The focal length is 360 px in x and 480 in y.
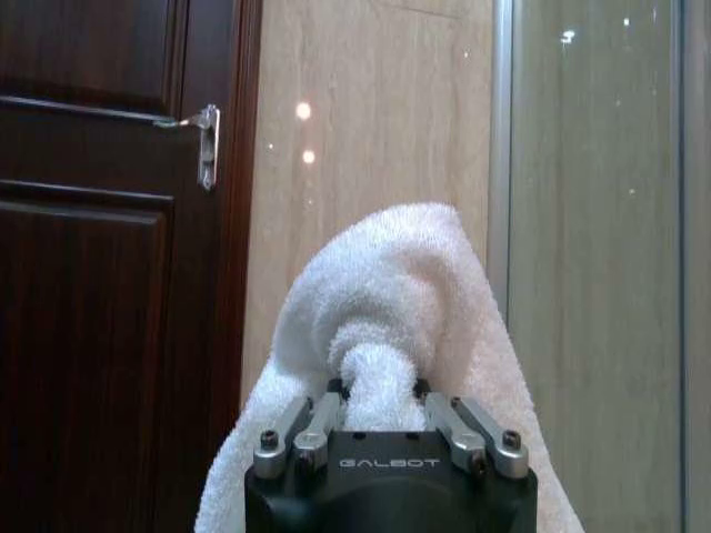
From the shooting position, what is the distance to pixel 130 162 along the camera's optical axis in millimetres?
732

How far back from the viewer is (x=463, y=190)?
31.66 inches

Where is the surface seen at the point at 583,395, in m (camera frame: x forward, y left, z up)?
(0.796, -0.500, -0.209)

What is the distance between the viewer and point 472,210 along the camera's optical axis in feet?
2.65

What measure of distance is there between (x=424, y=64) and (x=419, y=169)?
0.600 feet

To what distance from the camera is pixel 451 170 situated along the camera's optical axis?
802mm

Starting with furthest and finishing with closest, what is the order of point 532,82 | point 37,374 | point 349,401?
point 532,82, point 37,374, point 349,401

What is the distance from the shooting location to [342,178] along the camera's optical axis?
765mm

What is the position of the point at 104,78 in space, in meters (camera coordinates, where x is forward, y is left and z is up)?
(0.732, 0.527, 0.299)

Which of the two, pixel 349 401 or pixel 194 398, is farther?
pixel 194 398

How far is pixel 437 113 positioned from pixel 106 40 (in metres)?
0.71

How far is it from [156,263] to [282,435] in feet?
2.34

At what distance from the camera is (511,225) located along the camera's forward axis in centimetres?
80.1

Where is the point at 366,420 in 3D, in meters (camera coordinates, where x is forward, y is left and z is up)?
(0.165, -0.003, -0.051)

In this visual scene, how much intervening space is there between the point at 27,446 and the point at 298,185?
25.17 inches

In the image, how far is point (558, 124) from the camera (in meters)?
0.84

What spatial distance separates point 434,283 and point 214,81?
29.05 inches

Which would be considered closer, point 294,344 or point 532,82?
point 294,344

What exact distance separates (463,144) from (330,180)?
12.18 inches

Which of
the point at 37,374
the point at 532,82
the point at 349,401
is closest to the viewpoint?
the point at 349,401

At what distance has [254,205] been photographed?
28.92 inches

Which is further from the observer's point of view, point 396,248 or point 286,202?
point 286,202

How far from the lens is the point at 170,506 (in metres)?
0.72
